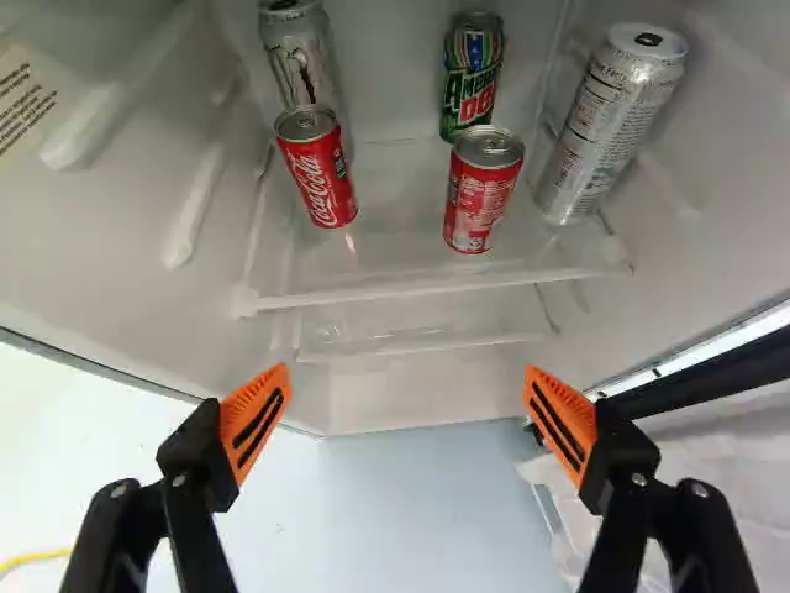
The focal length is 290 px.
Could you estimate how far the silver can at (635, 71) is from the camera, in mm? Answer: ~194 millimeters
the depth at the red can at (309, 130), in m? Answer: ~0.252 meters
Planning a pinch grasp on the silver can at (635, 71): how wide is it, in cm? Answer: ~6.2 centimeters
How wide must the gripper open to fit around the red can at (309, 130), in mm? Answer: ~50 millimeters
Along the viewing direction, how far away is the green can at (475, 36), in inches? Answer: ~11.5 inches
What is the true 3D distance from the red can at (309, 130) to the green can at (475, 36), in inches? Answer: ~7.9 inches
